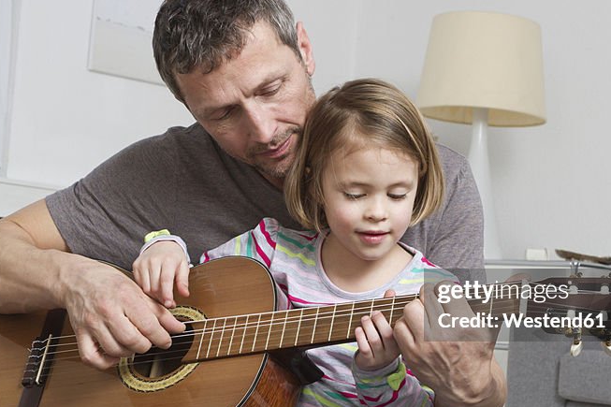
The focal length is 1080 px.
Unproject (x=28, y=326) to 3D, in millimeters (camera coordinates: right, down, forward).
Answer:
(-394, 174, 1542)

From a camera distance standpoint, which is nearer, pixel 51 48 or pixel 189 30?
pixel 189 30

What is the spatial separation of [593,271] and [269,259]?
448 mm

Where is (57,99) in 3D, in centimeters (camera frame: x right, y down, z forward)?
(-90, -38, 392)

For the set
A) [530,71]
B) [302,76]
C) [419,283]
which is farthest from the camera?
[530,71]

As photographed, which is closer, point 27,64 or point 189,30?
point 189,30

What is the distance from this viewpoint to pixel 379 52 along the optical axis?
4.64 metres

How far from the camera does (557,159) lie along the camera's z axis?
397cm

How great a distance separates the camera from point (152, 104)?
4.17 meters

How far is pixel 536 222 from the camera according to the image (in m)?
3.99

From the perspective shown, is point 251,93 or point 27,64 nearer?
point 251,93

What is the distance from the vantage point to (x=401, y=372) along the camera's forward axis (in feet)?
3.89

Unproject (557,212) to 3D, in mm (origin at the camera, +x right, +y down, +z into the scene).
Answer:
(926, 34, 3939)

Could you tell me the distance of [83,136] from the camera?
3.97m

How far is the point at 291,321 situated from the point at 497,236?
2.62 metres

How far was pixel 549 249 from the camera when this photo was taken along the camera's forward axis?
3.90m

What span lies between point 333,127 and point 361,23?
3.47m

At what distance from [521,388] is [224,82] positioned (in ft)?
6.00

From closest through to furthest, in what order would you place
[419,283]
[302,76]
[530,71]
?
[419,283] < [302,76] < [530,71]

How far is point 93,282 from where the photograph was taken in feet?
4.61

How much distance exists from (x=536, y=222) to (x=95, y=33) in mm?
1776

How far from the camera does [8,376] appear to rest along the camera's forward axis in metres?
1.47

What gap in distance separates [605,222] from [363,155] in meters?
2.68
